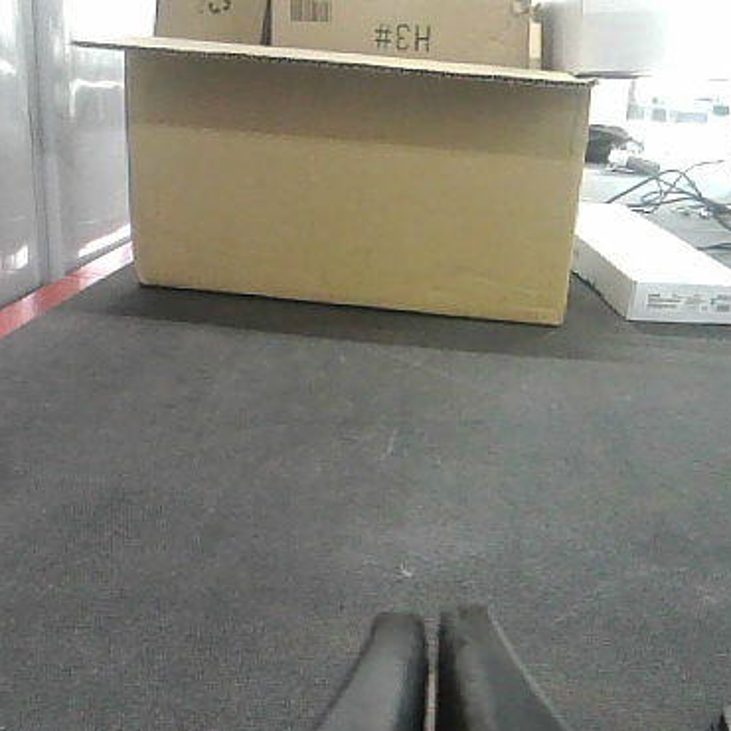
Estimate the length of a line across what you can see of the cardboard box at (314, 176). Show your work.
True span ≈ 45.2 cm
Edge pixels: (128, 159), (577, 202)
Span in the image = √((577 − 128)² + (202 − 159)²) = 451 px
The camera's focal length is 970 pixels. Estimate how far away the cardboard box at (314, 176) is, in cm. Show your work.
Depth = focal length × true span ÷ span in the image = 970 × 45.2 ÷ 451 = 97.2 cm
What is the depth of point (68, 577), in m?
0.479
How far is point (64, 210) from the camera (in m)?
1.123
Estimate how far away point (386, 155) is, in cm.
96.2
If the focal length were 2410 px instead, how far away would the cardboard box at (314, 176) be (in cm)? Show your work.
Depth = focal length × true span ÷ span in the image = 2410 × 45.2 ÷ 451 = 241.5 cm
